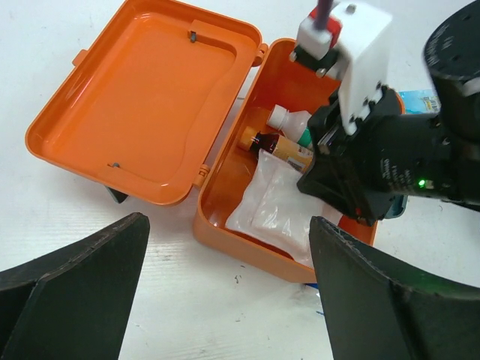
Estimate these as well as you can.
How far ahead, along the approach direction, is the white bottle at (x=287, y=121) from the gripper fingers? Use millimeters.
I'd say 239 millimeters.

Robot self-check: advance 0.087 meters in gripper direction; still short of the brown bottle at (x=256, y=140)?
yes

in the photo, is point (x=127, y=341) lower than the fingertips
Yes.

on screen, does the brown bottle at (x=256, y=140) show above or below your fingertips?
The brown bottle at (x=256, y=140) appears above the fingertips in the image.

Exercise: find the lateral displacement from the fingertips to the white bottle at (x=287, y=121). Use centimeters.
About 6.5 centimeters right.

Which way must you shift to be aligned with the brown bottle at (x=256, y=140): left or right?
Right for the brown bottle at (x=256, y=140).

